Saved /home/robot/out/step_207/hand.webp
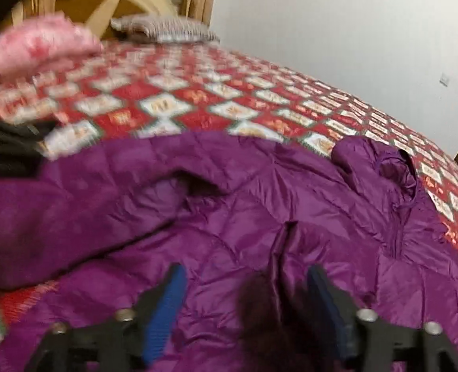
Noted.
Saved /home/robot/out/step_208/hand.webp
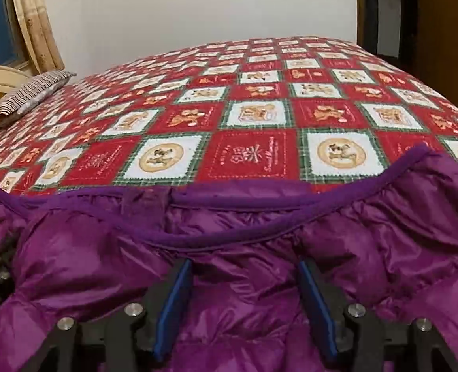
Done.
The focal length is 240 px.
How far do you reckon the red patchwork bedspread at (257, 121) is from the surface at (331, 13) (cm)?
193 cm

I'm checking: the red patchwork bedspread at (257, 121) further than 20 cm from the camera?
yes

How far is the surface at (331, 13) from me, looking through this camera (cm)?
146 cm

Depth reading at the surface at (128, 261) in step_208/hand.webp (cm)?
11 cm

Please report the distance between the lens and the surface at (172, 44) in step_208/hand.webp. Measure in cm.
170 cm

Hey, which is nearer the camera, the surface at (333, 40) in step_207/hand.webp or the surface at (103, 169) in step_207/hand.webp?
the surface at (103, 169) in step_207/hand.webp

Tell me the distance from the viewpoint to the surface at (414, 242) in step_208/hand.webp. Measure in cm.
10 cm

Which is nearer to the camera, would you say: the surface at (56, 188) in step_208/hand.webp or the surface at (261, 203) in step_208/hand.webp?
the surface at (261, 203) in step_208/hand.webp

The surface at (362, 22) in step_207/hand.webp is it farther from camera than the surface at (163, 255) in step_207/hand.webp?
yes

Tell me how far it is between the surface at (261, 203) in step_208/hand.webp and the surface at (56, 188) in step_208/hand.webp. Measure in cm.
28 cm

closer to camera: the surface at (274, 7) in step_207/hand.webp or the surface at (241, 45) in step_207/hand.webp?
the surface at (274, 7) in step_207/hand.webp

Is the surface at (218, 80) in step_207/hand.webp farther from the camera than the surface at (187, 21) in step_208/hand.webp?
no

